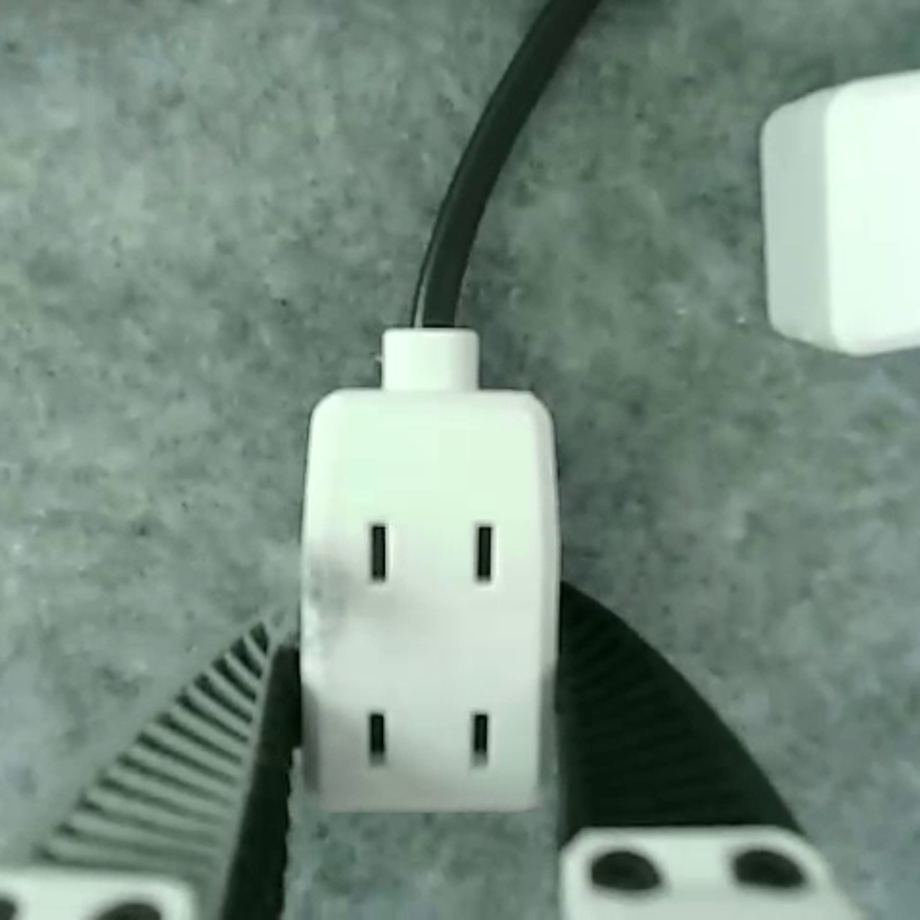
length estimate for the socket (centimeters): 5.4
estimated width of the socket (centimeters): 2.9
